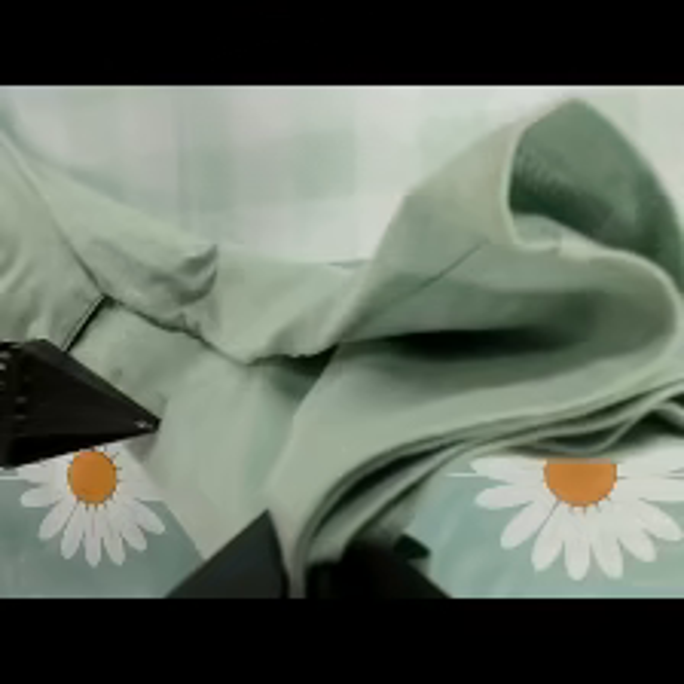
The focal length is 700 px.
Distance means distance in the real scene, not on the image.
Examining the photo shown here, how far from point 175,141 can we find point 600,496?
0.346 metres

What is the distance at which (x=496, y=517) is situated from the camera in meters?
0.423

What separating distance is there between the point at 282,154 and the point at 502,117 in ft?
0.442

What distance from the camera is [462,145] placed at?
0.421m

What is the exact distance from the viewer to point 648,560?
40.4cm

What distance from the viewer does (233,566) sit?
0.474 feet

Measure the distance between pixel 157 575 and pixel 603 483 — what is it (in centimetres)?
29.0

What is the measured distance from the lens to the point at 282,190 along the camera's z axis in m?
0.448

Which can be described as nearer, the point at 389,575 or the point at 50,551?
the point at 389,575

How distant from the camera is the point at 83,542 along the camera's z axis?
48.9 cm

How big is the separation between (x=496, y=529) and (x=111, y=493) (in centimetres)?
25.5

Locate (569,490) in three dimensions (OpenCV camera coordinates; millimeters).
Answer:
(161, 65, 413)

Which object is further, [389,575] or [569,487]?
[569,487]

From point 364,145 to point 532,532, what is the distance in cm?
25.7

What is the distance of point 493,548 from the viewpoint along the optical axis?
0.424 metres

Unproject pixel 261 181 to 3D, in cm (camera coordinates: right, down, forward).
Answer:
(-2.3, -12.8, 45.1)

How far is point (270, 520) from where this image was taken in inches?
6.86

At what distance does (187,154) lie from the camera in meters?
0.462

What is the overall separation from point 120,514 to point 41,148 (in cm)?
26.0

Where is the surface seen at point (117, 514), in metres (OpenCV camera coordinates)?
(-0.123, 0.093, 0.481)
